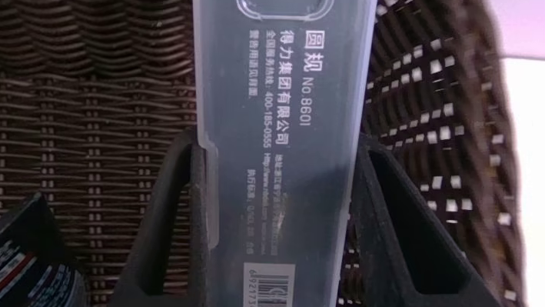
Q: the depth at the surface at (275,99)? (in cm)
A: From where the picture was taken, the surface at (275,99) is about 13.1 cm away.
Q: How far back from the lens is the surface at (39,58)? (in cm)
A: Measured from the camera, the surface at (39,58) is 21.6 cm away.
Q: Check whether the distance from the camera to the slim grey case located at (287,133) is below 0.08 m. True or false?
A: False
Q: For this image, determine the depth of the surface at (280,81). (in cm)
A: The estimated depth of the surface at (280,81) from the camera is 12.9 cm.
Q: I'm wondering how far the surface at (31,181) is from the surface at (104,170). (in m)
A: A straight line from the surface at (104,170) to the surface at (31,181) would be 0.033 m long.
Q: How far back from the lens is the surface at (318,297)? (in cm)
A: The depth of the surface at (318,297) is 15.8 cm.
